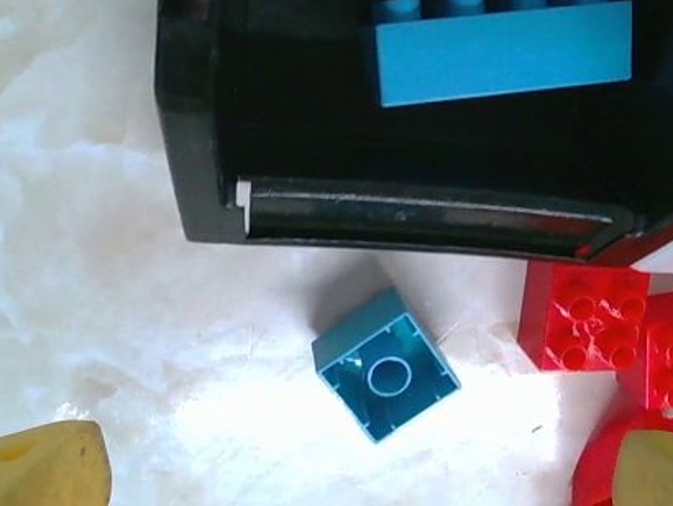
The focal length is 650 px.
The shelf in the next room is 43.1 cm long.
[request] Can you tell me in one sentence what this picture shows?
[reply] Blue and red toy bricks are on and around a black container on a pale marbled surface, with yellowish gripper fingertips at the lower corners.
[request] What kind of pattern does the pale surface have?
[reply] A marbled, veined pattern
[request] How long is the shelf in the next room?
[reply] The shelf in the next room is 43.1 cm long.
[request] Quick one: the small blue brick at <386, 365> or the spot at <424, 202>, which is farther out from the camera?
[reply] The small blue brick at <386, 365>.
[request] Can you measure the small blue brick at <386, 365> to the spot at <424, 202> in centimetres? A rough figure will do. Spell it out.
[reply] Six centimetres.
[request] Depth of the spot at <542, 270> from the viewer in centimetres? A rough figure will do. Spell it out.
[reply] Twenty centimetres.
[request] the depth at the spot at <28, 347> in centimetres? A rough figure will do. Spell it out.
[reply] Twenty centimetres.
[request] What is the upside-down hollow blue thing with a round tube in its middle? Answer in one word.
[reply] Brick
